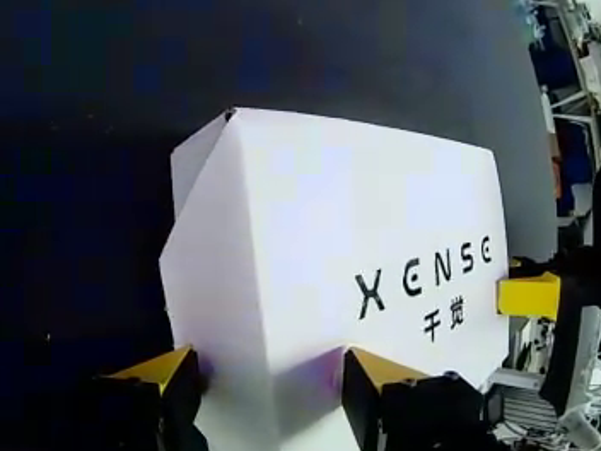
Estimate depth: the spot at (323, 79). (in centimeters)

17.2 centimeters

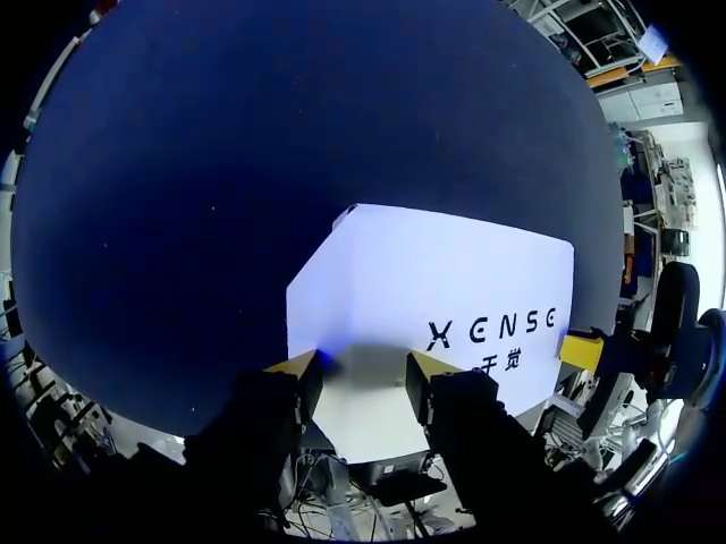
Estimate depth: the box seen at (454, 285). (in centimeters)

11.9 centimeters

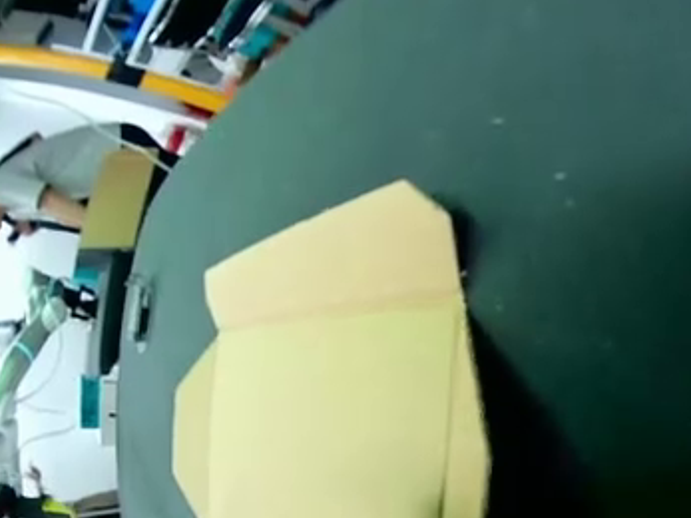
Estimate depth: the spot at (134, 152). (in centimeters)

125.9 centimeters

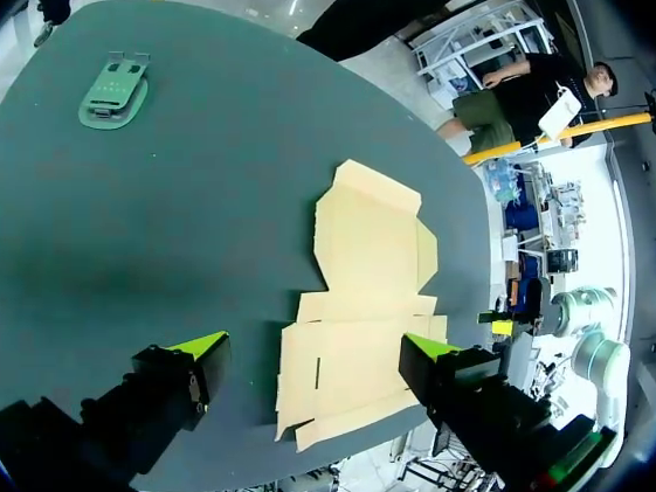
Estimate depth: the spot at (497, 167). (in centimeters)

293.7 centimeters

